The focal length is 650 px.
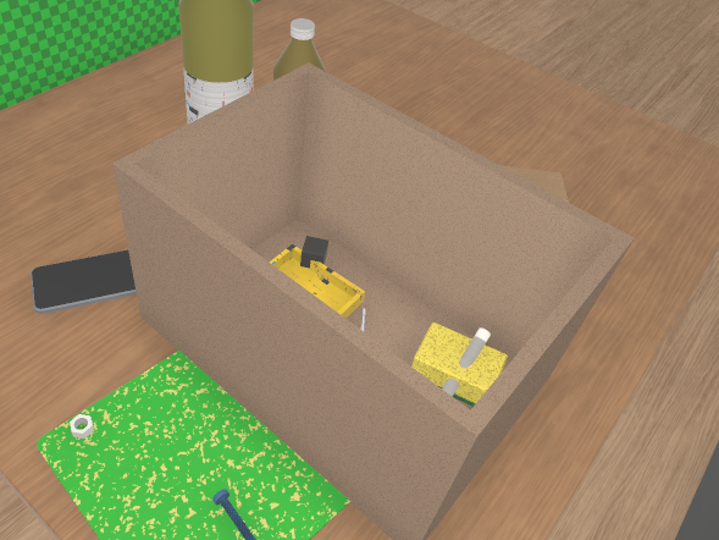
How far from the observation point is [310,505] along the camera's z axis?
60.1cm

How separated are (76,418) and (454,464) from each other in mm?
373

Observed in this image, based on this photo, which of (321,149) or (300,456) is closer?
(300,456)

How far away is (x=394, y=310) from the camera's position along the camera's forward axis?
770 mm

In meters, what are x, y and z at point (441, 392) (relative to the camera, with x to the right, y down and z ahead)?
(0.055, 0.082, 0.443)

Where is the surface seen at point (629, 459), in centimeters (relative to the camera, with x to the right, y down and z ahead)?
(55.0, 38.8, 137.6)

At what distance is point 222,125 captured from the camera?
630 mm

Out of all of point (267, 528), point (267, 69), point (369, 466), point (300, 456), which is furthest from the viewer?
point (267, 69)

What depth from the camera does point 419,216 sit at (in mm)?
710

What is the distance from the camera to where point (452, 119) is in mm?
1064

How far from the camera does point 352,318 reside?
0.754 meters

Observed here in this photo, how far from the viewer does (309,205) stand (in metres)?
0.826

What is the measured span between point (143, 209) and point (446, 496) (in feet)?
1.143

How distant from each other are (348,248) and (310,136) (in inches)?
5.99

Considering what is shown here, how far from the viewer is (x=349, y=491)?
1.965ft

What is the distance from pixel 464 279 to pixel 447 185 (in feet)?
0.375

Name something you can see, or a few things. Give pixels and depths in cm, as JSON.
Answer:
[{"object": "phone", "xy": [82, 281], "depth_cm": 73.1}, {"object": "sponge", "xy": [447, 363], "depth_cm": 68.4}, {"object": "bolt", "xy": [233, 516], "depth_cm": 57.4}, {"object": "nut", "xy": [78, 422], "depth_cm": 61.8}]
